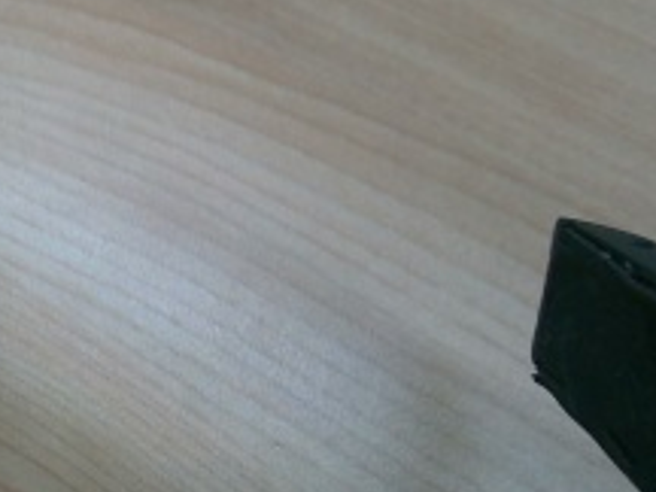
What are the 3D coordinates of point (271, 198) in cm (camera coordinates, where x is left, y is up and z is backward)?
(1.4, 1.1, -15.5)

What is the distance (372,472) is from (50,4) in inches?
5.70

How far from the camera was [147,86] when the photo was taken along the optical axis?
16.3 cm

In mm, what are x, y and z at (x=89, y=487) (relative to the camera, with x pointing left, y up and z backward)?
(48, -49, -130)

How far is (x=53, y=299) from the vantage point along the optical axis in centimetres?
14.2

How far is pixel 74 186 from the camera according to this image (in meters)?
0.152

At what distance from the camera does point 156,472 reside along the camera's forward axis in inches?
5.20

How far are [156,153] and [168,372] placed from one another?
2.10 inches

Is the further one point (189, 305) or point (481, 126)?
point (481, 126)

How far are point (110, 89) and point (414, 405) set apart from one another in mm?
105

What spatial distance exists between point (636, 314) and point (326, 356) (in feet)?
0.233

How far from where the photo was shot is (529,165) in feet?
0.537

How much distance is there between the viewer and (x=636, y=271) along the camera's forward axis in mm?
86

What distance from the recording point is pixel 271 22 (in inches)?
6.83

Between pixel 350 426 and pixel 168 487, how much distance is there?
0.127ft

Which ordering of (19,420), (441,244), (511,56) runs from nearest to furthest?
(19,420), (441,244), (511,56)

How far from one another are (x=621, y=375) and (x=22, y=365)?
11.2 cm

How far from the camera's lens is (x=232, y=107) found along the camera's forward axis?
0.163 metres

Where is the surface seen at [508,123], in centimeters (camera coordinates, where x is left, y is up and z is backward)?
(-4.2, 3.0, -16.7)

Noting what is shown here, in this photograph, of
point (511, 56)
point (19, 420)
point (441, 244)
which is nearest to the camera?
point (19, 420)

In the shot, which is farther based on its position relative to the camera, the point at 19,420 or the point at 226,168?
the point at 226,168

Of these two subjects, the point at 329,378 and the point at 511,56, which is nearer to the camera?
the point at 329,378

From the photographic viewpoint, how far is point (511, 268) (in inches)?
6.06
